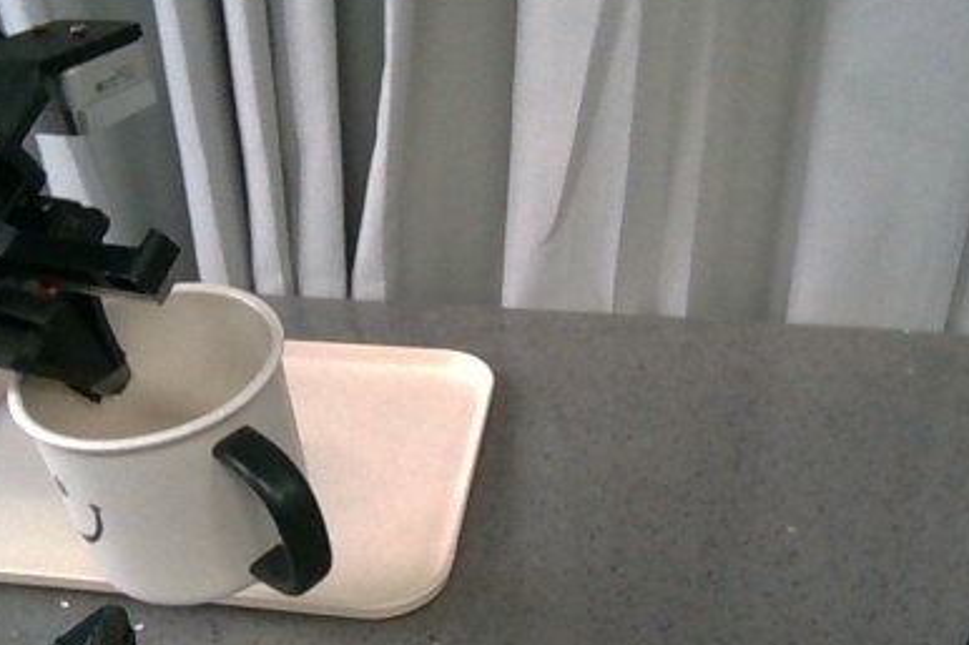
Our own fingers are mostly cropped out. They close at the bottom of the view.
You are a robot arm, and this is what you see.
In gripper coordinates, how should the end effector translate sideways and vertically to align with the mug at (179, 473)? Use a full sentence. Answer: Aligning the claw with the mug at (179, 473) in the tool frame takes 10.4 centimetres left and 11.2 centimetres down.
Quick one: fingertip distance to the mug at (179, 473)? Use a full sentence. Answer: Distance from the claw tips to the mug at (179, 473) is estimated at 25.2 centimetres.
